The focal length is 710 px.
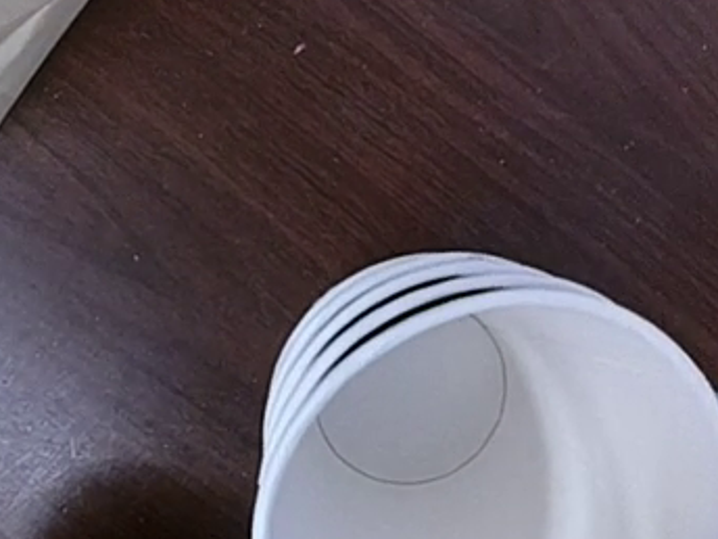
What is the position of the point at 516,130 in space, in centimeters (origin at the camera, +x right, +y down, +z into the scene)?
(6.6, -5.9, 29.0)

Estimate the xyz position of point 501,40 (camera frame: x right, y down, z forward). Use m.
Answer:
(0.060, -0.097, 0.287)

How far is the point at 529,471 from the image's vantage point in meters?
0.198

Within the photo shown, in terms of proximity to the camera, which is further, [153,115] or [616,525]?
[153,115]

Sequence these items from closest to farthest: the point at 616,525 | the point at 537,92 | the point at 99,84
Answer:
the point at 616,525, the point at 99,84, the point at 537,92

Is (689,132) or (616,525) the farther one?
(689,132)

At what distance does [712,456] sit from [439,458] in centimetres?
11.0

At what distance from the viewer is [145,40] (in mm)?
270

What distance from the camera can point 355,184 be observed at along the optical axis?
0.931ft

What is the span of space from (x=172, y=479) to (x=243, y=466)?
31 mm

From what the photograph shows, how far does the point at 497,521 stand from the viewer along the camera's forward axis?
19.2 cm

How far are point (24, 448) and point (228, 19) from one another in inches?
7.82

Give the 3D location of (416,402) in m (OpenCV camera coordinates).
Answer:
(0.019, 0.043, 0.227)

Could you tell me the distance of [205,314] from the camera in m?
0.280

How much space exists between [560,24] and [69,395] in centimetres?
26.2

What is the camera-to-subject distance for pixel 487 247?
291mm

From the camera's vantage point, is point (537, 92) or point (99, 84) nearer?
point (99, 84)

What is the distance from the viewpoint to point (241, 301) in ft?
0.923

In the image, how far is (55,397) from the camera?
274mm

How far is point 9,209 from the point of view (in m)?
0.268

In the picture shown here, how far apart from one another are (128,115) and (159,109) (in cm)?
1.3

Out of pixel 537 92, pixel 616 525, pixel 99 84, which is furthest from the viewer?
pixel 537 92

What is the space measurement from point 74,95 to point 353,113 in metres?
0.115
